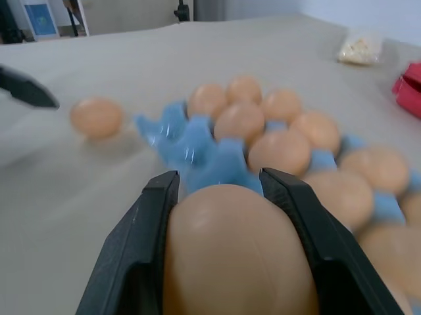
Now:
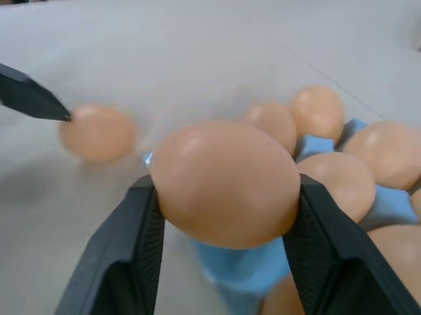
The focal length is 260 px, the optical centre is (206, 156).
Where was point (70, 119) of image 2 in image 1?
moved
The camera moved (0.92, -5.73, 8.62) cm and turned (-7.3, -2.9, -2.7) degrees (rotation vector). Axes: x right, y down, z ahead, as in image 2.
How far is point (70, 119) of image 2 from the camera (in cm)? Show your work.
In image 1: it moved, so can't triangulate
Depth ≈ 16.9 cm
